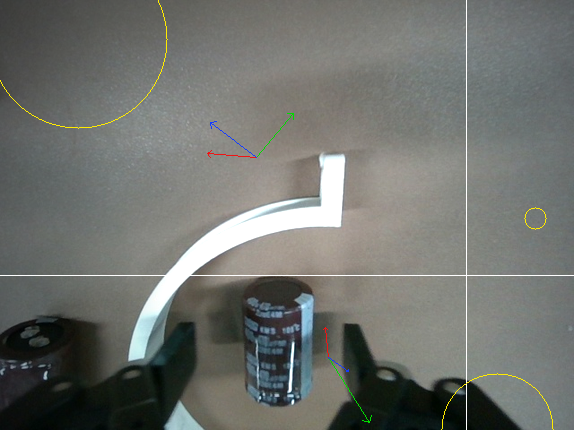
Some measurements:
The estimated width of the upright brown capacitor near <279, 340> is 0.027 m.
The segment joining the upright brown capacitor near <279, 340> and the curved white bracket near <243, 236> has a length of 0.042 m.
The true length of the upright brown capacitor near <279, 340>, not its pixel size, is 0.052 m.
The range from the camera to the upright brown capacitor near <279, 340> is 0.132 m.
